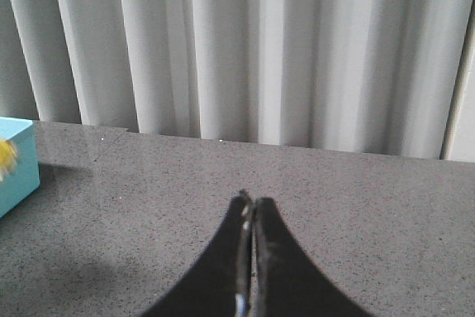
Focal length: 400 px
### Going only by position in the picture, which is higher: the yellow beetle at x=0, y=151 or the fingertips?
The yellow beetle at x=0, y=151

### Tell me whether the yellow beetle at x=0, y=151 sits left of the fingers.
Yes

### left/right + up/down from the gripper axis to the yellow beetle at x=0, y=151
8.2 inches to the left and 3.1 inches down

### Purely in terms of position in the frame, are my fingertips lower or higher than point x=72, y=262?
Higher

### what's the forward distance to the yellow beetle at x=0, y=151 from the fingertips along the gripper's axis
Around 8.4 inches

